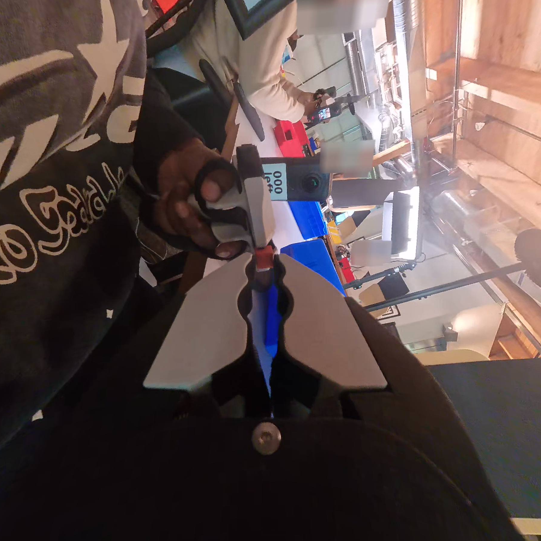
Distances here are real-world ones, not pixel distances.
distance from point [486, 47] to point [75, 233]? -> 531.3 cm
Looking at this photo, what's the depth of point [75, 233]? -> 15.3 cm
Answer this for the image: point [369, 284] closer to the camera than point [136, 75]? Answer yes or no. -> No
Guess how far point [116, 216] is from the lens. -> 20.7 cm
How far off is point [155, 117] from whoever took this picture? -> 22.8 cm
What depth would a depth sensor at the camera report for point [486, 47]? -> 334.5 cm
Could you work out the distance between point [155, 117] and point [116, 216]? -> 10.3 cm
